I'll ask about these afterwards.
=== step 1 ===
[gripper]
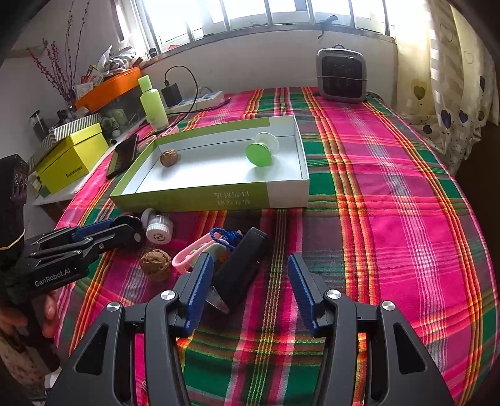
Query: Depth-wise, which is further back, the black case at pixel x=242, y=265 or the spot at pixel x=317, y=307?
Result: black case at pixel x=242, y=265
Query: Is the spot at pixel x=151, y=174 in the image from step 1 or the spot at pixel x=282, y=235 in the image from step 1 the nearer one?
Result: spot at pixel x=282, y=235 in the image from step 1
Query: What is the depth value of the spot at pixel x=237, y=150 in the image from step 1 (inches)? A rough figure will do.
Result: 11
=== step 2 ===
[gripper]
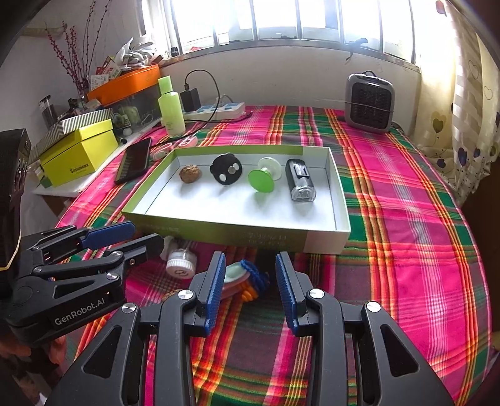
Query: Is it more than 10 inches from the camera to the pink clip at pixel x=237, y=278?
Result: No.
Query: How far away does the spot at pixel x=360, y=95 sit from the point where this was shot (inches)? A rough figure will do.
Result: 12
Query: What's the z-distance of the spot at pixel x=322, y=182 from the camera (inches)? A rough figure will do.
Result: 9
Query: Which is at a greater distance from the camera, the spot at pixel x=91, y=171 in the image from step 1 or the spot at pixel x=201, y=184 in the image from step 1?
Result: spot at pixel x=91, y=171 in the image from step 1
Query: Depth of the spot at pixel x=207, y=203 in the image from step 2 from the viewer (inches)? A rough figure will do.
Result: 9
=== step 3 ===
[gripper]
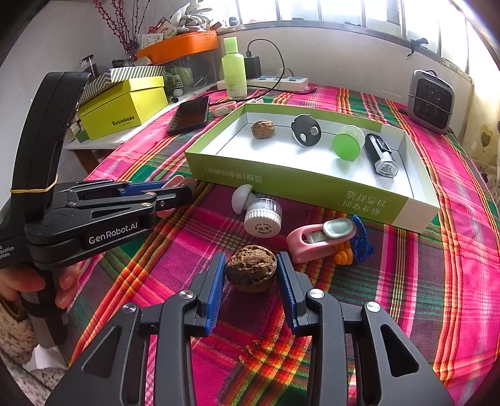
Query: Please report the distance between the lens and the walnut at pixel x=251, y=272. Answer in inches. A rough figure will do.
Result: 4
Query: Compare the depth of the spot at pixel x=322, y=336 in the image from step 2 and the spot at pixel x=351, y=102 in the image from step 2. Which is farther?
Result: spot at pixel x=351, y=102 in the image from step 2
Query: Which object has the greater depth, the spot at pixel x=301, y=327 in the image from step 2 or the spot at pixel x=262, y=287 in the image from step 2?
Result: spot at pixel x=262, y=287 in the image from step 2
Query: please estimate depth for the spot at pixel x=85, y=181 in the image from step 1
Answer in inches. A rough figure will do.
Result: 14
